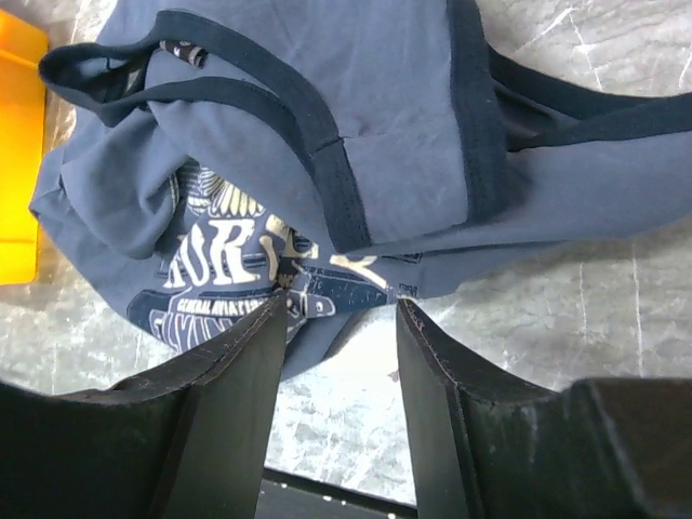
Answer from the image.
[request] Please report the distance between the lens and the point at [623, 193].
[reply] Approximately 163 mm
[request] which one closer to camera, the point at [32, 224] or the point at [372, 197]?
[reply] The point at [372, 197]
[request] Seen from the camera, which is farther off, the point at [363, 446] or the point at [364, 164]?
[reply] The point at [363, 446]
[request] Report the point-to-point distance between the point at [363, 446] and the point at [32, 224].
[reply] Approximately 338 mm
